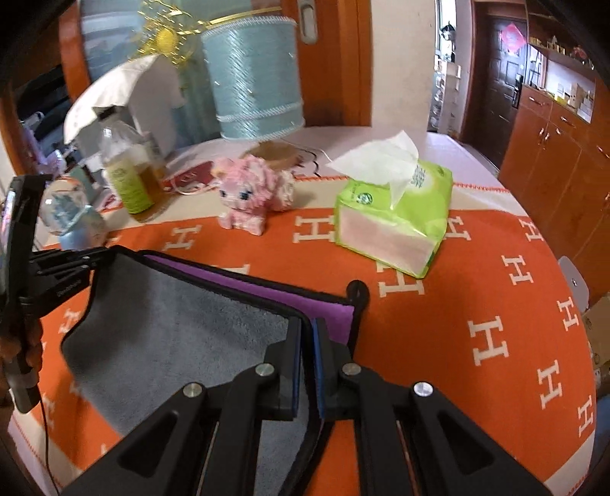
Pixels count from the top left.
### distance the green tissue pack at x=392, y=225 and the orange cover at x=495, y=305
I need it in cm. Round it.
14

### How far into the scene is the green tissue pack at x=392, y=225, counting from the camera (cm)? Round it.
18

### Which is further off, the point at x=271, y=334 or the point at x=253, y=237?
point at x=253, y=237

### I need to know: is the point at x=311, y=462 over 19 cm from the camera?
No.

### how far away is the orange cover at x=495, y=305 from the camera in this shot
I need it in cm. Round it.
18

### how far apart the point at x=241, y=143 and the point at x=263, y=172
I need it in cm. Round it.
32

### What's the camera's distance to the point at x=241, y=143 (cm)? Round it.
47

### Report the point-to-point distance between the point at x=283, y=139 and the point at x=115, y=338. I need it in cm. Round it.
46

